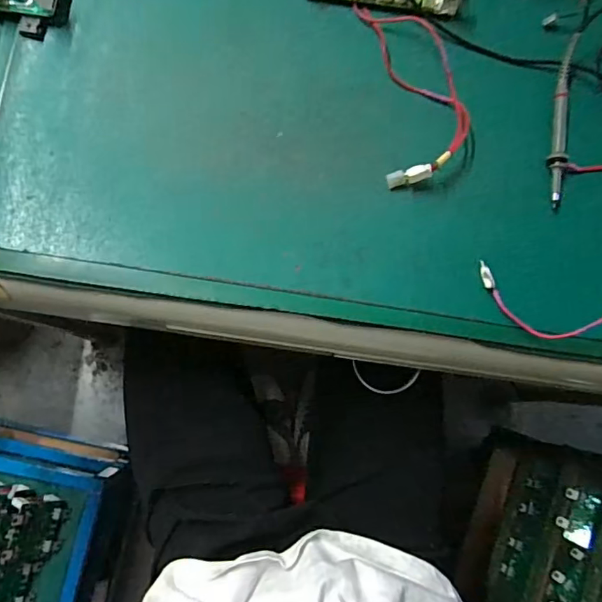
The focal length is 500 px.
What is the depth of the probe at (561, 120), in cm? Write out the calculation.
Endpoints: (573, 32), (556, 210)
Real size ≈ 13.9 cm
Size in pixels = sqrt((573 - 556)^2 + (210 - 32)^2) = 179 px
Distance = focal length * real size / size in pixels = 500 * 13.9 / 179 = 38.8 cm
